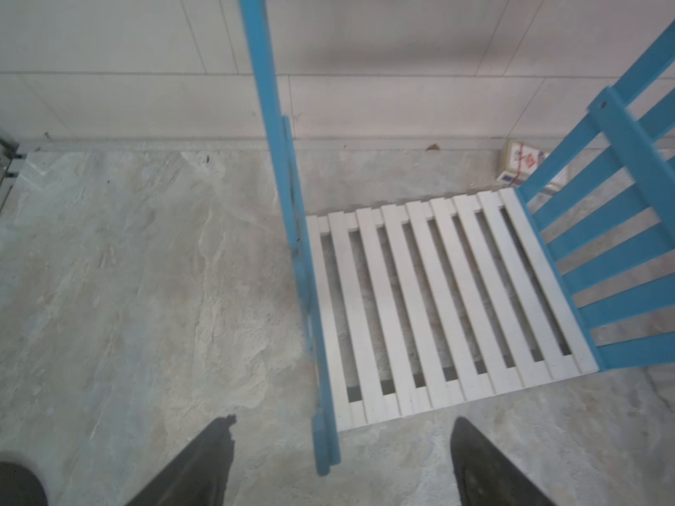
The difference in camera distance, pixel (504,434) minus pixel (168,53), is -5.9 centimeters.
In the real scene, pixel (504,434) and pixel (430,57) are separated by 38.2 centimeters, point to point.
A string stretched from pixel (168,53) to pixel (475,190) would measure 39.7 centimeters.
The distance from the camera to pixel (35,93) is 35.0 centimeters.
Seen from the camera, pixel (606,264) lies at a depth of 27.5 centimeters.
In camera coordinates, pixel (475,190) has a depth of 38.2 centimeters.
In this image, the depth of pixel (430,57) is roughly 33.0 centimeters.
